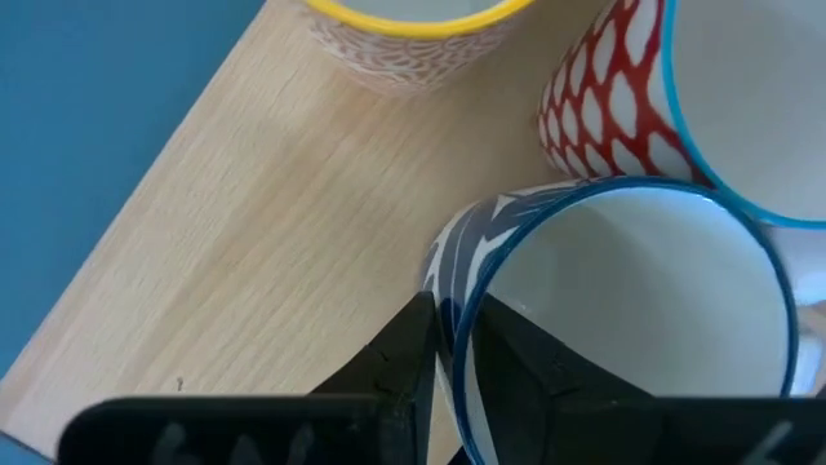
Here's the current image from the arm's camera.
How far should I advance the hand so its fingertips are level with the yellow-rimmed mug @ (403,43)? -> 8 mm
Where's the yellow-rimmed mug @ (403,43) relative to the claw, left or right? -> left
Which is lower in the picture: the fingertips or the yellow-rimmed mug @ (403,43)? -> the fingertips
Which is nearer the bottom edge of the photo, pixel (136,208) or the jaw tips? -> the jaw tips
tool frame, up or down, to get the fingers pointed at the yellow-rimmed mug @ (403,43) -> up
